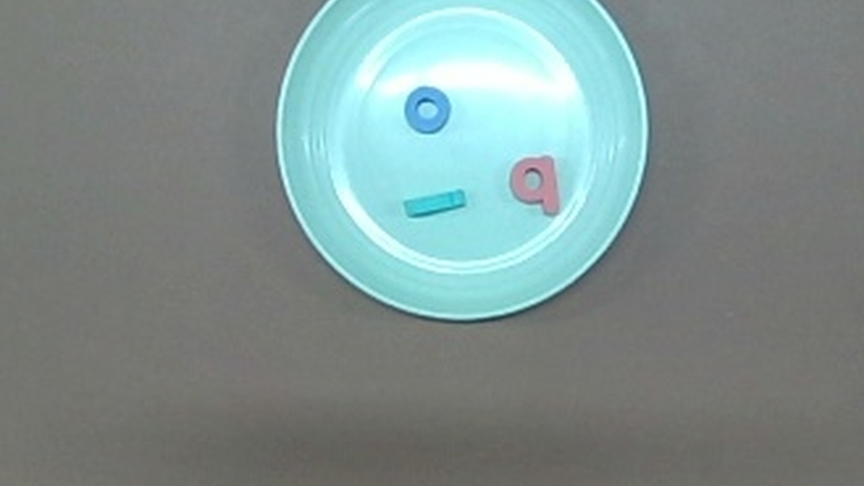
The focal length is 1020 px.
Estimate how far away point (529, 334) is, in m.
0.580
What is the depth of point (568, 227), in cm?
56.0
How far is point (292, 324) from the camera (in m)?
0.584
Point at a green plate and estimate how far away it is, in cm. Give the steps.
Pixel: (466, 77)
Opposite edges: (330, 262), (592, 0)
Span in the image = sqrt((592 - 330)**2 + (262 - 0)**2) = 371 px
Physical span ~ 19.7 cm
Distance from the camera = focal length * physical span / span in the image = 1020 * 19.7 / 371 = 54.2 cm
